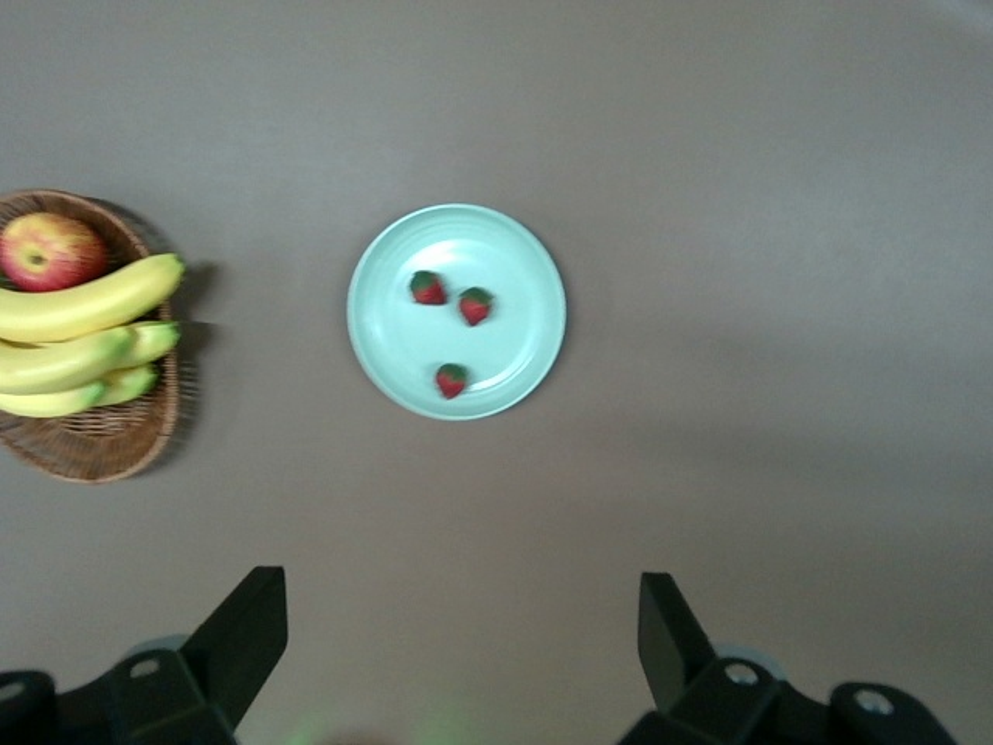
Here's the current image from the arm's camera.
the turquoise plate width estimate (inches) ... 8
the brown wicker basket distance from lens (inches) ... 24
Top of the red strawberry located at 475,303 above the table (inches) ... 1
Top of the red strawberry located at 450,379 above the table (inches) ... 1
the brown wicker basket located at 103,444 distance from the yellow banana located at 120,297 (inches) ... 7
